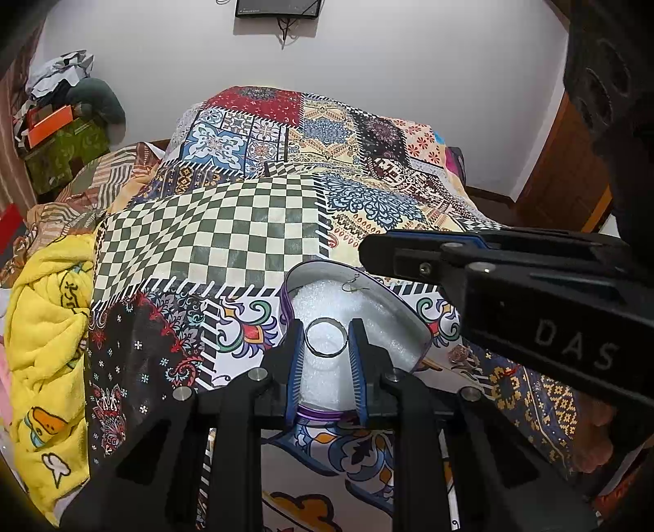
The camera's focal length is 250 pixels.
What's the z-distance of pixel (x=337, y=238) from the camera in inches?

8.4 in.

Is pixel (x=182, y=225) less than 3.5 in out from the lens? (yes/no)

no

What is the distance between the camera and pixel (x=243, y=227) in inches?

Around 7.8 in.

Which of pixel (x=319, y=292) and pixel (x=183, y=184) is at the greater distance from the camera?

Pixel (x=183, y=184) sits farther back.

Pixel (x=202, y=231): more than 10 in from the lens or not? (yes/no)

no

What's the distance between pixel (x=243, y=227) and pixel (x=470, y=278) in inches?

It's about 7.2 in.

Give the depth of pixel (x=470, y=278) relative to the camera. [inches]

That's 2.0 in.

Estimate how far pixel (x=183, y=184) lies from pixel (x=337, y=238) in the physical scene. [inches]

Around 11.8 in.

